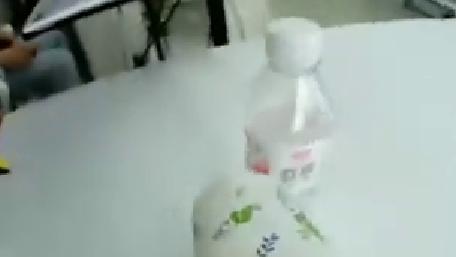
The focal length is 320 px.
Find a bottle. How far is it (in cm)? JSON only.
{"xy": [289, 132], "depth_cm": 17.9}
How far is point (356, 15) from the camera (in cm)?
227.3
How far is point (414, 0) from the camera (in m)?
2.021
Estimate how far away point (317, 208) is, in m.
0.281
